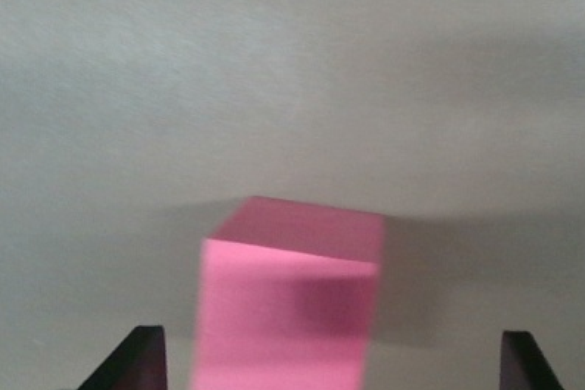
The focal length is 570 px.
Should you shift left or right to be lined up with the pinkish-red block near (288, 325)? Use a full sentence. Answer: To reach the pinkish-red block near (288, 325), the hand has to go left.
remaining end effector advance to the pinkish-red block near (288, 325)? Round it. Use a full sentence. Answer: The forward distance from the fingertips along the gripper's pointing direction to the pinkish-red block near (288, 325) is 0.03 metres.
